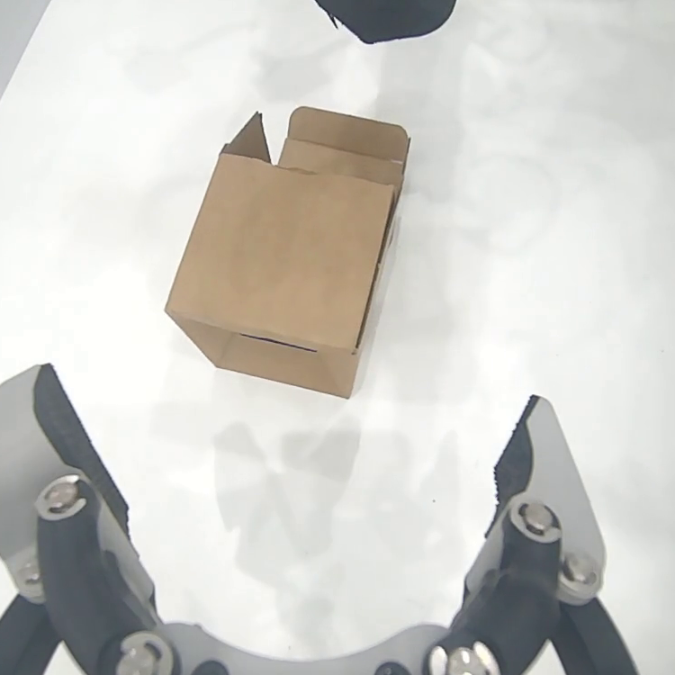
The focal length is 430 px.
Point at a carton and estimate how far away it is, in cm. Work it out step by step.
Pixel: (279, 272)
Endpoints: (196, 219), (381, 264)
Size in the image = sqrt((381 - 196)^2 + (264 - 219)^2) = 190 px
True size ≈ 8.4 cm
Depth = focal length * true size / size in the image = 430 * 8.4 / 190 = 19.0 cm
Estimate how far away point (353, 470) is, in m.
0.235
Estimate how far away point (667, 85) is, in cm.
29.8
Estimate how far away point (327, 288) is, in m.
0.181
